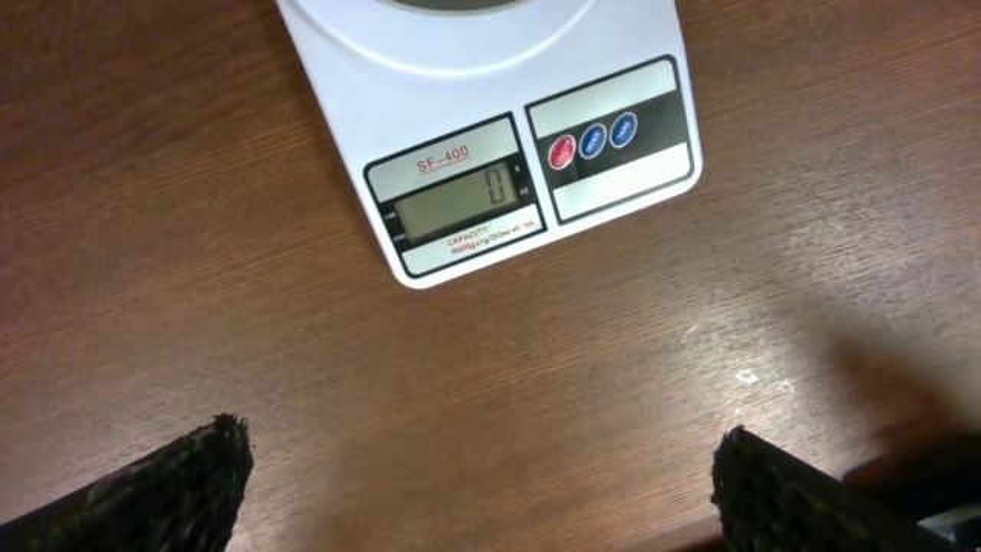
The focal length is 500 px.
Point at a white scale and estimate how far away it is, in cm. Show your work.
Position in the image: (509, 106)
Opposite edges: (339, 149), (678, 24)
Apparent size = sqrt((678 - 339)^2 + (149 - 24)^2) = 361 px
Physical size: about 15.2 cm
Distance = focal length * physical size / apparent size = 500 * 15.2 / 361 = 21.1 cm
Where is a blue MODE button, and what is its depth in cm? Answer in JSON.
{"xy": [624, 124], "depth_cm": 22.0}
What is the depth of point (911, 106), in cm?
25.0
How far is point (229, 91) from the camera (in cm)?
21.9
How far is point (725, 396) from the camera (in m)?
0.28
